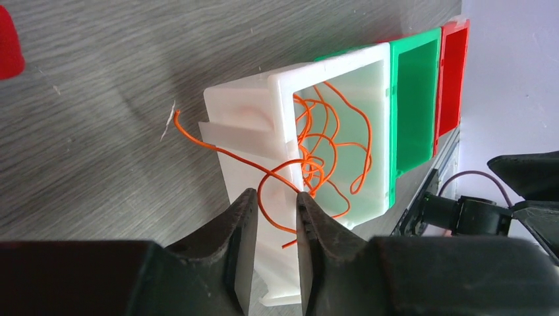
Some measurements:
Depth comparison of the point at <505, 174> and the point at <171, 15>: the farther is the point at <505, 174>.
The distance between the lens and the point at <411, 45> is 23 centimeters.
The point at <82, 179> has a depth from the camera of 14 centimeters.
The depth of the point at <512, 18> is 57 centimeters.
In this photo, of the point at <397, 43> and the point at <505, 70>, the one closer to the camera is the point at <397, 43>.
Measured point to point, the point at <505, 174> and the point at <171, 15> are 28 centimeters apart.
